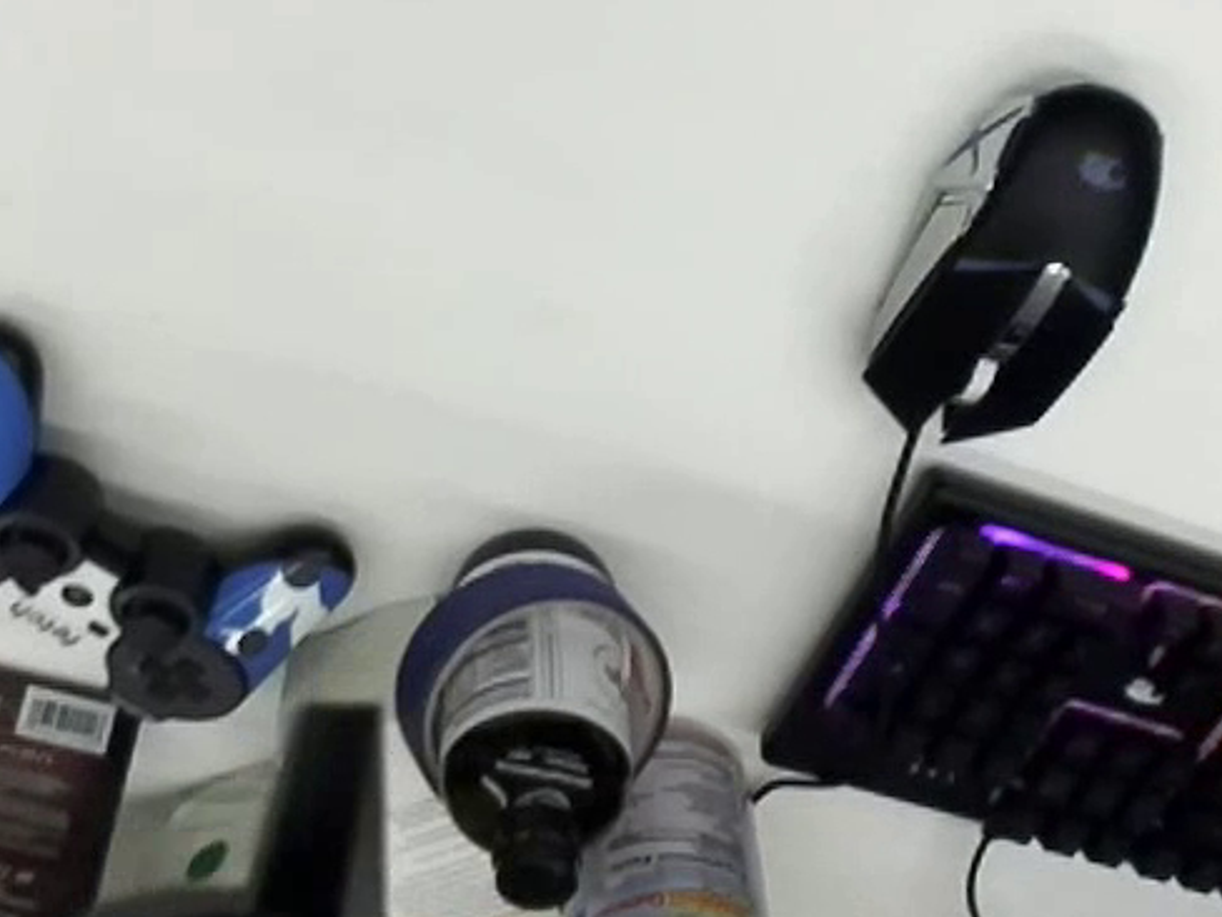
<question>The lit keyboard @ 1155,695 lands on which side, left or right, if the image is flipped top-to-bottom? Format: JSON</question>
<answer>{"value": "right"}</answer>
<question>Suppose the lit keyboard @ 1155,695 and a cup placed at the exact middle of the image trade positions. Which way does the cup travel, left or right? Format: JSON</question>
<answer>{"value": "right"}</answer>
